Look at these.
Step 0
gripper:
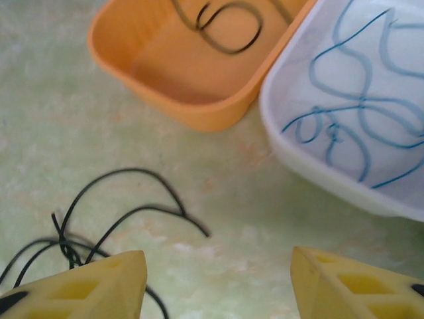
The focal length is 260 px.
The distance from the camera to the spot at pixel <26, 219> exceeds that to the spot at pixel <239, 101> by 5 centimetres.
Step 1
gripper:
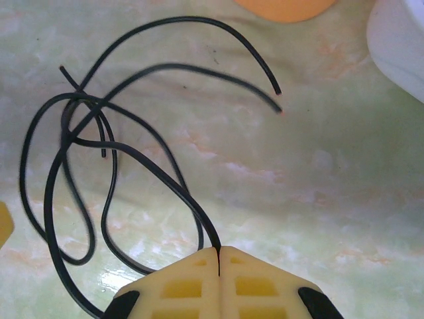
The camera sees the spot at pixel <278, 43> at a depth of 19 centimetres.
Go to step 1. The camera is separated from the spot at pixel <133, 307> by 6 centimetres.
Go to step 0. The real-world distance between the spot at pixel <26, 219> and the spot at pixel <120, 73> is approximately 17 centimetres.
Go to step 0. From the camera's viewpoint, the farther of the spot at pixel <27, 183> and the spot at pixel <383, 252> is the spot at pixel <27, 183>.
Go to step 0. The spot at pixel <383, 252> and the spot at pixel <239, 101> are 17 centimetres apart.
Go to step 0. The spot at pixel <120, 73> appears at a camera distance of 21 centimetres.
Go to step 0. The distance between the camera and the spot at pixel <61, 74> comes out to 30 centimetres.
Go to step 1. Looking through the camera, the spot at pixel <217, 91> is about 19 centimetres away.
